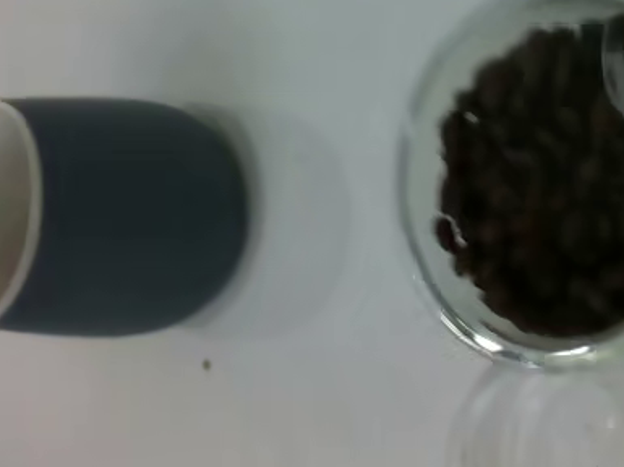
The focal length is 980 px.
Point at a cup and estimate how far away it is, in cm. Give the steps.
Pixel: (89, 216)
Edge pixels: (89, 99), (89, 334)
Size in pixels = 334 - 99 = 235 px
True size: about 8.6 cm
Distance from the camera = focal length * true size / size in pixels = 980 * 8.6 / 235 = 35.9 cm
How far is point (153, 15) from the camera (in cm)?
45.5
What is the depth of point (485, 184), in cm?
24.1
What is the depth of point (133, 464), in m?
0.423
